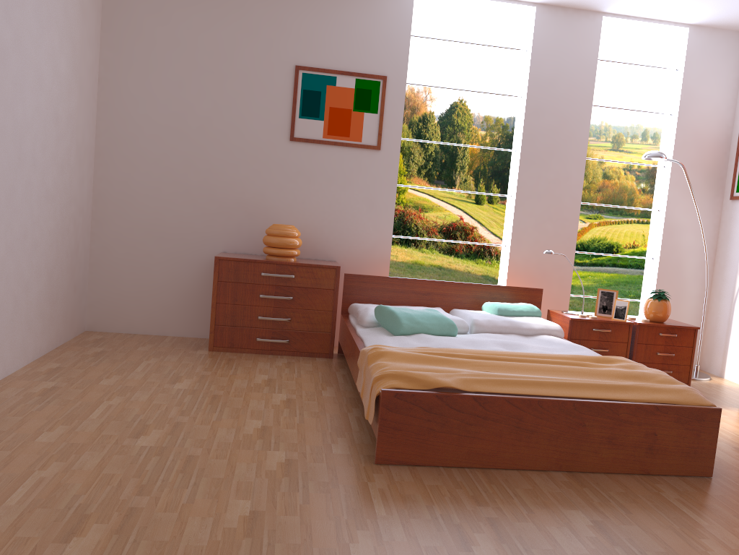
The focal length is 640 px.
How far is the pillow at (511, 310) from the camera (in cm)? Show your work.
Edges: (482, 308), (540, 310)
True size: about 39.5 cm
Apparent size = sqrt((540 - 482)^2 + (310 - 308)^2) = 58 px
Distance from the camera = focal length * true size / apparent size = 640 * 39.5 / 58 = 435.9 cm
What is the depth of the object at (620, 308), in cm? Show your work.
Edges: (623, 299), (619, 320)
True size: about 13.8 cm
Apparent size = sqrt((623 - 619)^2 + (320 - 299)^2) = 21 px
Distance from the camera = focal length * true size / apparent size = 640 * 13.8 / 21 = 420.6 cm
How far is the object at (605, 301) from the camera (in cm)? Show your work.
Edges: (608, 289), (603, 317)
True size: about 19.3 cm
Apparent size = sqrt((608 - 603)^2 + (317 - 289)^2) = 28 px
Distance from the camera = focal length * true size / apparent size = 640 * 19.3 / 28 = 441.1 cm
